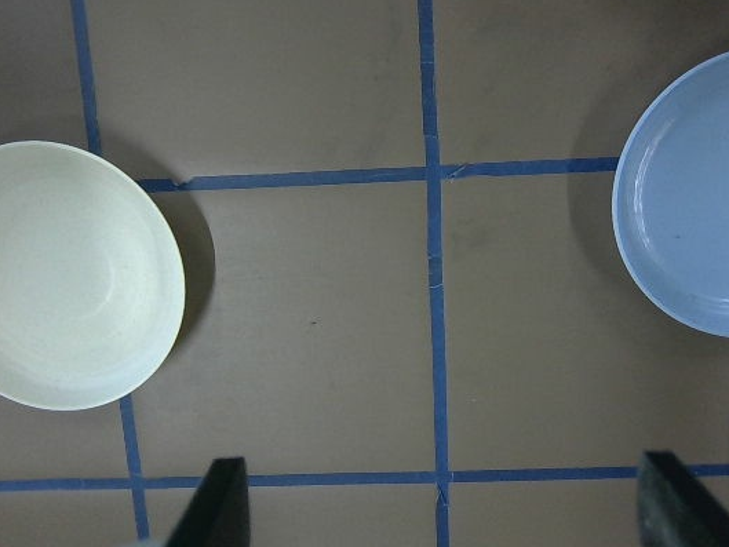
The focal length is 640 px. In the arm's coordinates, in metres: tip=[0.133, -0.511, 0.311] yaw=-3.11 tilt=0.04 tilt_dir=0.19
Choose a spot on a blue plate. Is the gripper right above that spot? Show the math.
Blue plate: pixel (721, 196)
Where the gripper would land: (426, 265)
Offset right in the picture ≈ 0.210 m
Offset up in the picture ≈ 0.048 m
Picture right, in the arm's axes = (cos(yaw), sin(yaw)) = (cos(-3.11), sin(-3.11)) = (-1.000, -0.032)
Picture up, in the arm's axes = (-sin(yaw), cos(yaw)) = (0.032, -1.000)
Move = offset right × picture right + offset up × picture up = 0.210 × (-1.000, -0.032) + 0.048 × (0.032, -1.000) = (-0.208, -0.055) m
Target = tip + move = (0.133, -0.511) + (-0.208, -0.055) = (-0.075, -0.566) m
Length of the move = √((-0.208)² + (-0.055)²) = 0.215 m
Lined up (within 0.02 m)? 0.215 ≥ 0.02, so no
